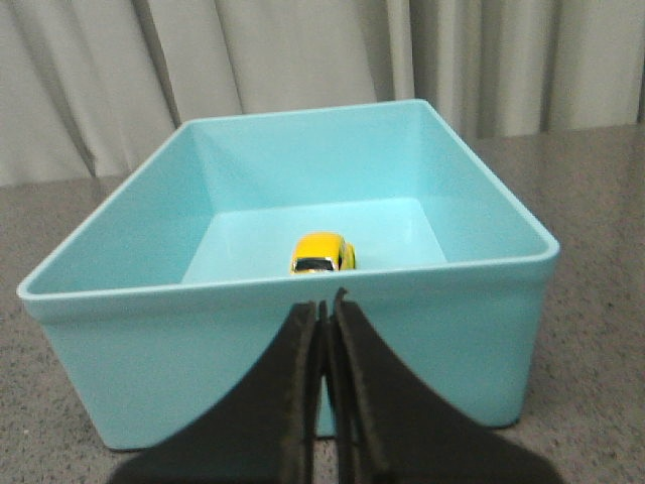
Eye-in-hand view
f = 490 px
point (426, 133) depth (from camera) - 0.462 m.
distance from point (65, 53) to point (213, 379) - 0.557 m.
point (172, 248) depth from viewpoint - 0.401 m.
range to point (65, 53) - 0.630 m.
camera depth of point (438, 287) - 0.210 m.
point (240, 215) distance from point (426, 133) - 0.209 m.
